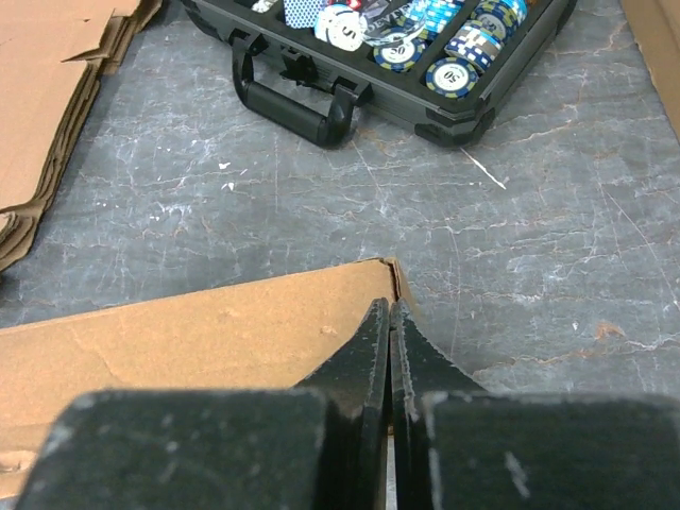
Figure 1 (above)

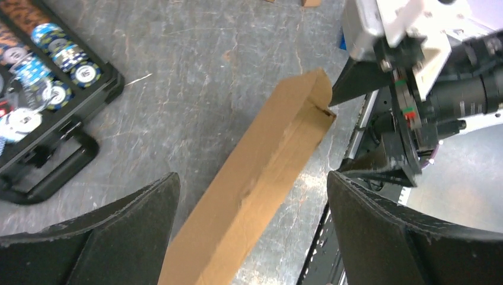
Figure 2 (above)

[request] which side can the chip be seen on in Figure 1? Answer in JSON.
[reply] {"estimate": "right"}
